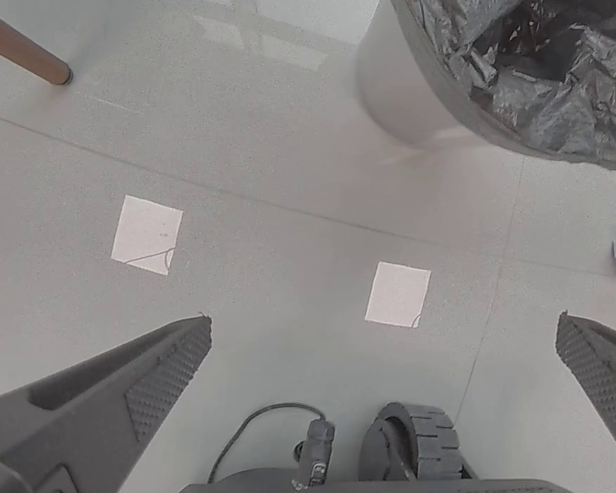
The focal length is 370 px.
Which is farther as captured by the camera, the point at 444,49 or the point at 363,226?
the point at 363,226

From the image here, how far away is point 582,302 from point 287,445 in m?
0.457

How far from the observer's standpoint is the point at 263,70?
38.4 centimetres

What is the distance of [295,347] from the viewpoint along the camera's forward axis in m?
0.438

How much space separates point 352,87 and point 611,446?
0.786 m

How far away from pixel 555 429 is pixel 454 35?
2.038 ft

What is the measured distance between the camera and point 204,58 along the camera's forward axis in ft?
1.236

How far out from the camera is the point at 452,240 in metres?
0.432

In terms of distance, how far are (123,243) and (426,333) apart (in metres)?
0.368

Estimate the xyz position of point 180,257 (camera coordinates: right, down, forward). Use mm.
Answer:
(-142, 15, 412)

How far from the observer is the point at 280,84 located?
0.388 meters

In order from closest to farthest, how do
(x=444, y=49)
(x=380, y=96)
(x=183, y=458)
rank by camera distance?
(x=444, y=49), (x=380, y=96), (x=183, y=458)

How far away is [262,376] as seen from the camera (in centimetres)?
44.1

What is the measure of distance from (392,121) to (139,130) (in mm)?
286

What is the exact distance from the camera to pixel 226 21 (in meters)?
0.371

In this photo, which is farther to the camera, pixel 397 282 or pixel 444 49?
pixel 397 282

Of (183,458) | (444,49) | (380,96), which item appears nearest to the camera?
(444,49)

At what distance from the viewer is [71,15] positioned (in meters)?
0.355

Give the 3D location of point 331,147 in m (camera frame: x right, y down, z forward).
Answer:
(0.025, -0.110, 0.404)

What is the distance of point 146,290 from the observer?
416 millimetres

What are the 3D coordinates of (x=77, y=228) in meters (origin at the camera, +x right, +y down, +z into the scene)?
(-0.264, -0.008, 0.399)

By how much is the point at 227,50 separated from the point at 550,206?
18.39 inches
